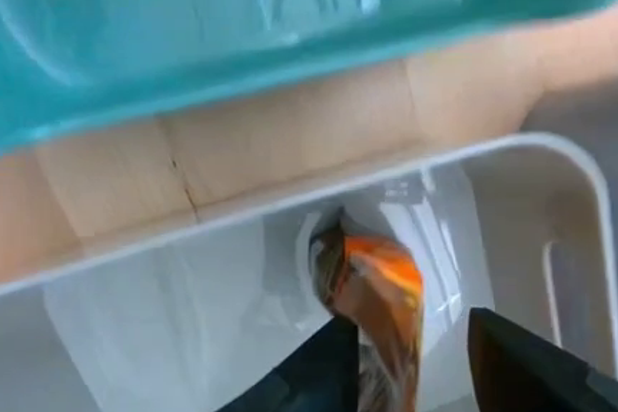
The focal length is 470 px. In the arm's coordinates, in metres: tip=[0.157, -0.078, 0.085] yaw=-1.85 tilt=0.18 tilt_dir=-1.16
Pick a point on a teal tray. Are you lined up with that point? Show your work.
Teal tray: pixel (40, 67)
Going straight down, the gripper lands at: (361, 245)
Offset right in the image ≈ -0.110 m
Offset up in the image ≈ 0.066 m
Image right, in the arm's axes = (cos(yaw), sin(yaw)) = (cos(-1.85), sin(-1.85)) = (-0.276, -0.961)
Image up, in the arm's axes = (-sin(yaw), cos(yaw)) = (0.961, -0.276)
Move = offset right × image right + offset up × image up = -0.110 × (-0.276, -0.961) + 0.066 × (0.961, -0.276) = (0.094, 0.087) m
Goal = tip + move = (0.157, -0.078) + (0.094, 0.087) = (0.251, 0.009) m
Distance to move = √(0.094² + 0.087²) = 0.128 m
Lined up (within 0.02 m)? 0.128 ≥ 0.02, so no
